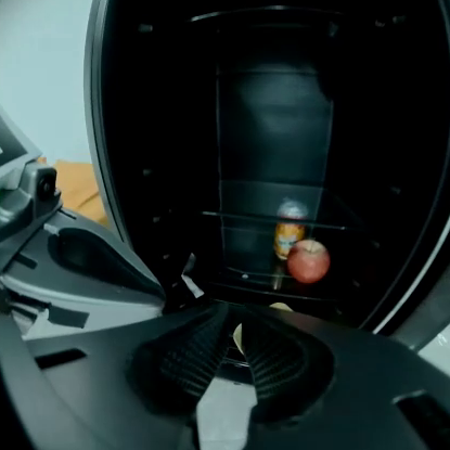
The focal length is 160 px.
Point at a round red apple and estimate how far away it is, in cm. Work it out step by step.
Position in the image: (307, 261)
Endpoints: (286, 261), (330, 261)
Size in pixels = 330 - 286 = 44 px
True size ~ 7.3 cm
Depth = focal length * true size / size in pixels = 160 * 7.3 / 44 = 26.5 cm
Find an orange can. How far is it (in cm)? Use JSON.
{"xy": [290, 230], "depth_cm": 30.0}
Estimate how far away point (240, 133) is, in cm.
36.2
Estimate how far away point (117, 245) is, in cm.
11.9
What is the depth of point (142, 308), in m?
0.09
